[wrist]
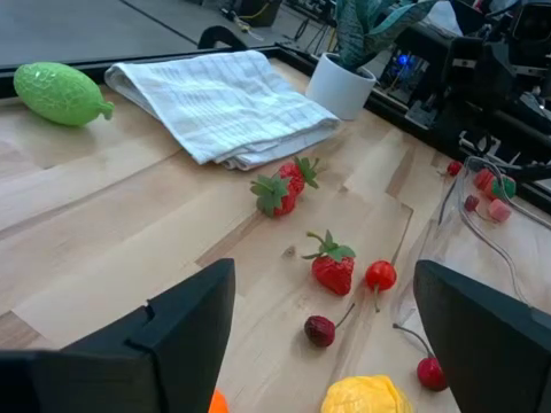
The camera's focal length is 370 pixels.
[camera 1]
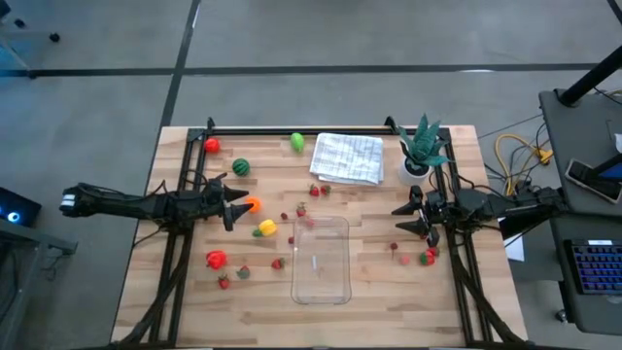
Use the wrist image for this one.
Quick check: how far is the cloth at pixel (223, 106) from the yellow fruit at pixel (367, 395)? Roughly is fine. approximately 353 mm
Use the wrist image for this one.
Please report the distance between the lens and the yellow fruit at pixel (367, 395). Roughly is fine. approximately 206 mm
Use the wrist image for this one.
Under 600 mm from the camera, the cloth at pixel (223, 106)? yes
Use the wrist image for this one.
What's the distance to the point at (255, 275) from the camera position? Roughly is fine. approximately 276 mm
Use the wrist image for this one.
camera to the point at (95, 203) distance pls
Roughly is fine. approximately 277 mm
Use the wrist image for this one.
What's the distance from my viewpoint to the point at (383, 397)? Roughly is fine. approximately 208 mm
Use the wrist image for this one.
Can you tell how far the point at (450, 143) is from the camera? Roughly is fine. approximately 678 mm
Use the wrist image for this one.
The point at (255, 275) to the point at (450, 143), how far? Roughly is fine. approximately 553 mm
